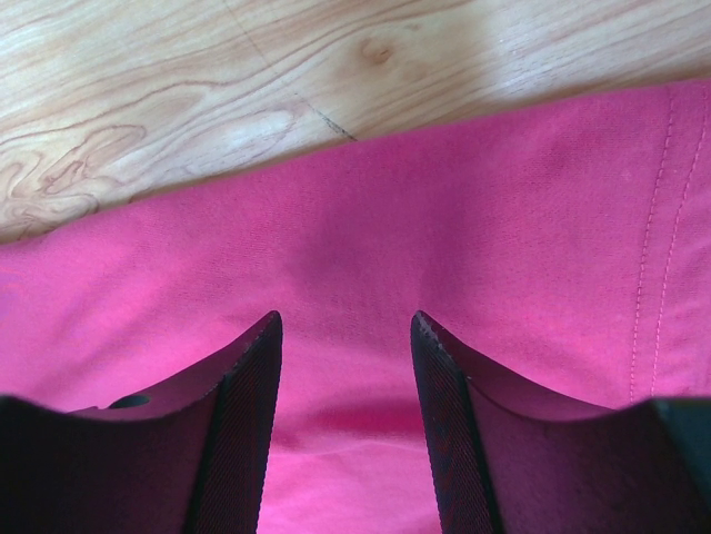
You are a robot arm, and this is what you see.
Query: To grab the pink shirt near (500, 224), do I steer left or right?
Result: right
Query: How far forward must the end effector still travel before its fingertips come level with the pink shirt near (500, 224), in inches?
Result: 0.7
